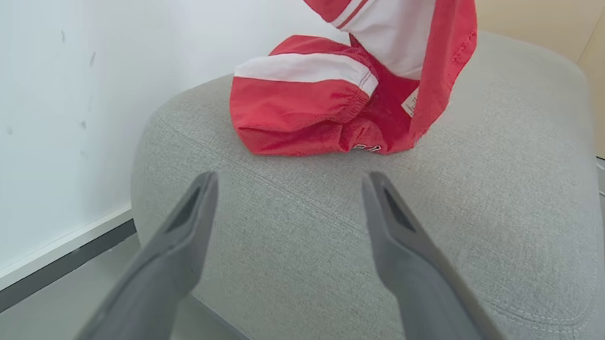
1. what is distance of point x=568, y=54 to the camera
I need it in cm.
around 125.3 centimetres
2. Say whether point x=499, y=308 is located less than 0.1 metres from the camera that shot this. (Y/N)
N
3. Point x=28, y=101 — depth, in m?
around 0.439 metres
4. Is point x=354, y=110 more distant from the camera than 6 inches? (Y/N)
Y
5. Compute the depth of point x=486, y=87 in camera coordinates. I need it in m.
around 0.597 metres
